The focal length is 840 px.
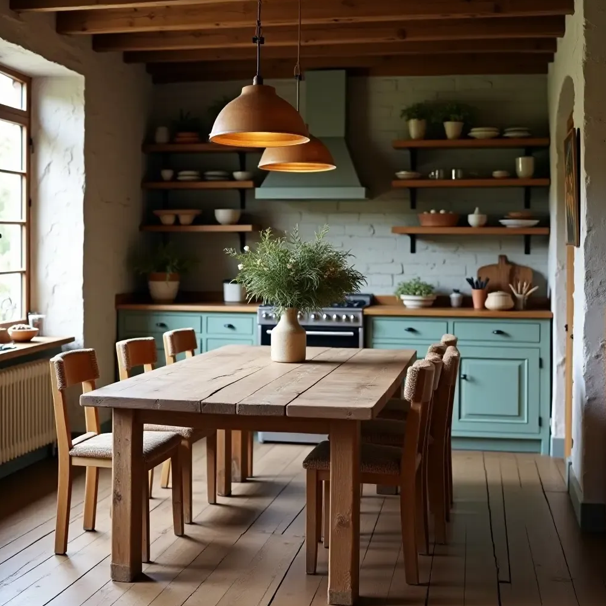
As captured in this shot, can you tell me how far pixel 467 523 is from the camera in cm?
420

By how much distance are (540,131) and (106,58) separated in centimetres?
317

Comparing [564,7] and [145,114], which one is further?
[145,114]

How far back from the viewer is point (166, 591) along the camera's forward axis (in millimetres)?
3257

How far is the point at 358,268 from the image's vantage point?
21.4ft

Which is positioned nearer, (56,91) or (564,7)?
(564,7)

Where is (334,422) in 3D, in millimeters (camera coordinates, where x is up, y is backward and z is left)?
(-444, -3124, -115)

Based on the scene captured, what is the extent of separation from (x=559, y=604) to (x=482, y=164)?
3853 mm

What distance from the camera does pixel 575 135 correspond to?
14.5 ft

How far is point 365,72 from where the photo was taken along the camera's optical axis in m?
6.39

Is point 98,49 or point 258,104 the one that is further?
point 98,49

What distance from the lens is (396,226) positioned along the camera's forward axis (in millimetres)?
6482

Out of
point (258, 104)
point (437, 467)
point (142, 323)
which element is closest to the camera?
point (258, 104)

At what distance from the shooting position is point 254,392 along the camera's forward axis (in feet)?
10.9

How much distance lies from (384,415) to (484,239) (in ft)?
7.77

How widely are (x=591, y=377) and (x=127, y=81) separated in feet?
13.0

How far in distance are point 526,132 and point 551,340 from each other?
1528 millimetres

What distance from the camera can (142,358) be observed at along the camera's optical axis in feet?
14.1

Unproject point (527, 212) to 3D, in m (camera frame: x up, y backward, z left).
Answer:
(0.66, -6.11, -1.63)

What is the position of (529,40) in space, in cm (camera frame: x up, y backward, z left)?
(172, -554, -149)

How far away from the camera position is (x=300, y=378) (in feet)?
12.3

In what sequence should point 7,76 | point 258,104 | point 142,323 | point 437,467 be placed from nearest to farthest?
point 258,104
point 437,467
point 7,76
point 142,323

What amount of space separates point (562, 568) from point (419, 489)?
676 millimetres
